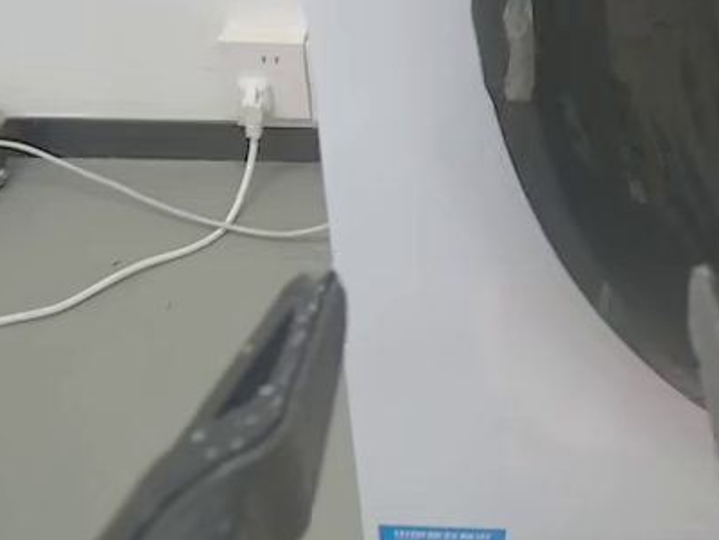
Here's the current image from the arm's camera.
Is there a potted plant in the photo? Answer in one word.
No

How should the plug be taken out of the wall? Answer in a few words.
Grip the plug, don't pull the cord.

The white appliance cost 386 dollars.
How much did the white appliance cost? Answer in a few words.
386 dollars

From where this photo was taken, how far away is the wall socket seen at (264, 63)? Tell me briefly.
Looking through the camera, the wall socket seen at (264, 63) is about 104.9 cm away.

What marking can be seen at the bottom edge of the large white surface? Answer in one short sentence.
There is a blue label with white markings on it.

